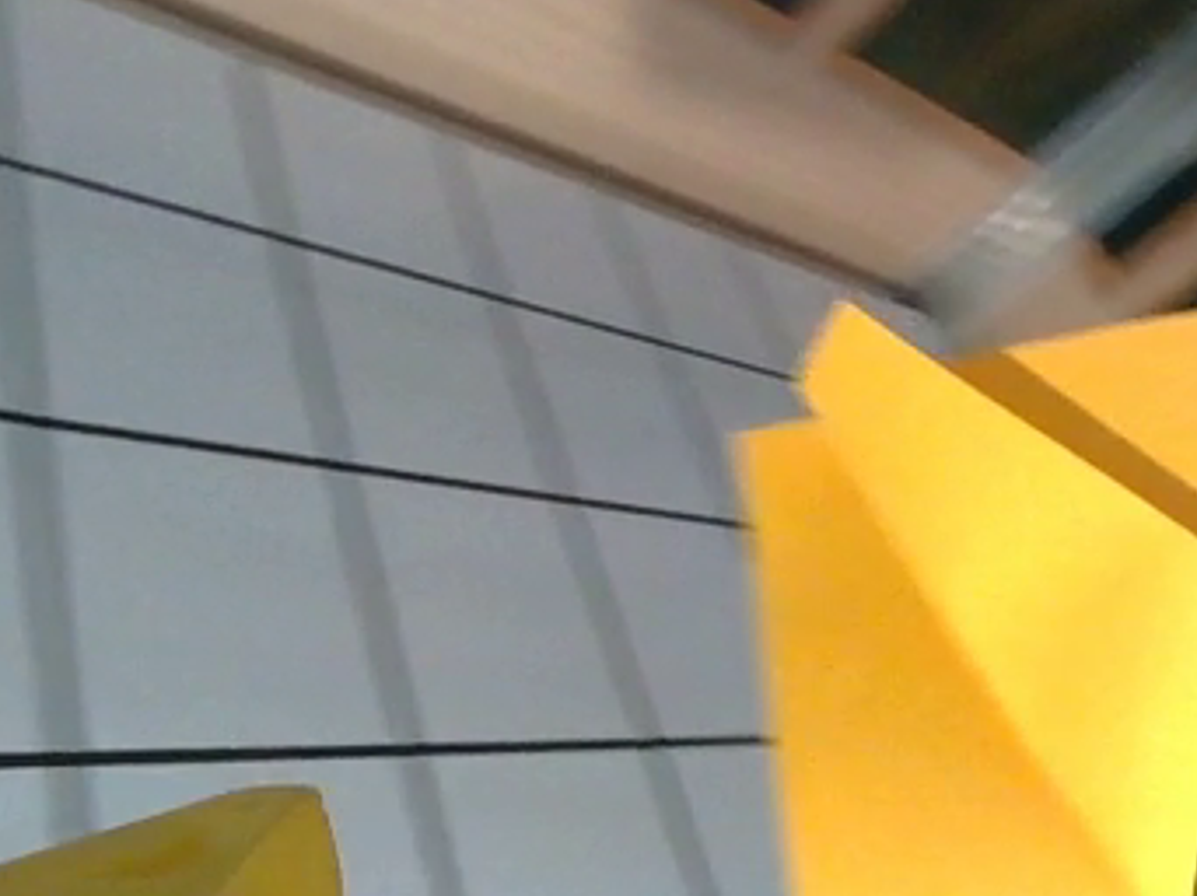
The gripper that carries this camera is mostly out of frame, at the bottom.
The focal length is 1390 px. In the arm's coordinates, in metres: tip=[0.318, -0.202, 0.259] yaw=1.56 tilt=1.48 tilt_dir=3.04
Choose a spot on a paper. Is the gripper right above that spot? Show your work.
Paper: pixel (1030, 698)
Going straight down, the gripper lands: below the picture
Error right in the picture ≈ 0.096 m
Error up in the picture ≈ 0.099 m
Picture right, in the arm's axes = (cos(yaw), sin(yaw)) = (cos(1.56), sin(1.56)) = (0.011, 1.000)
Picture up, in the arm's axes = (-sin(yaw), cos(yaw)) = (-1.000, 0.011)
Move = error right × picture right + error up × picture up = 0.096 × (0.011, 1.000) + 0.099 × (-1.000, 0.011) = (-0.098, 0.097) m
Goal = tip + move = (0.318, -0.202) + (-0.098, 0.097) = (0.220, -0.105) m
Distance to move = √((-0.098)² + 0.097²) = 0.138 m
Lined up (within 0.02 m)? 0.138 ≥ 0.02, so no
